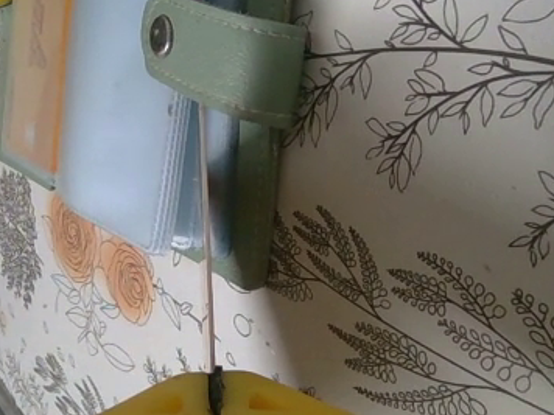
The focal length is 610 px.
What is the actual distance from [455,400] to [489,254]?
29mm

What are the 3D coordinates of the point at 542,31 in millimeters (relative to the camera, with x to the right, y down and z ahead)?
(41, -28, 98)

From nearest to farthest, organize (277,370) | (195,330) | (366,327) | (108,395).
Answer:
(366,327) < (277,370) < (195,330) < (108,395)

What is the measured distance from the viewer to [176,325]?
0.181 meters

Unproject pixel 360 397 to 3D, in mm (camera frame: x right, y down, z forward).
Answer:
(17, 40, 135)

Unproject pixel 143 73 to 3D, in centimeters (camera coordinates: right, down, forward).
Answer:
(-3.4, -3.4, 15.1)

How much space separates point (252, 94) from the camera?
0.120 m

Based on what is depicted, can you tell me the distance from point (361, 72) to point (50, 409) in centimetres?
21.3

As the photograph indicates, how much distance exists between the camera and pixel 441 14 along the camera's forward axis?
0.109 m

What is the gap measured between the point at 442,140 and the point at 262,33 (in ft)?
0.128

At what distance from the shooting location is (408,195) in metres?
0.119

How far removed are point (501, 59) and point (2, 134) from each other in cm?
20.6

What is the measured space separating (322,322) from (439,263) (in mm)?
34

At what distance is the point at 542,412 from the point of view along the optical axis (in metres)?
0.107

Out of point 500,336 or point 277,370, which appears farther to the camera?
point 277,370

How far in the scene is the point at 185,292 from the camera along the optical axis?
175 millimetres

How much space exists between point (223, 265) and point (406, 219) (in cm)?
5.4

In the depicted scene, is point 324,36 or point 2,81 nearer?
point 324,36

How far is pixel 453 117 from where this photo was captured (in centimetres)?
11.0

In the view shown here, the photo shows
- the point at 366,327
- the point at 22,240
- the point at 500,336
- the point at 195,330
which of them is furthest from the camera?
the point at 22,240

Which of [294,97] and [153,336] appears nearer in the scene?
[294,97]

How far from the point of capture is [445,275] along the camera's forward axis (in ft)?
0.380

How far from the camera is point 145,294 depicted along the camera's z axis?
0.627 feet
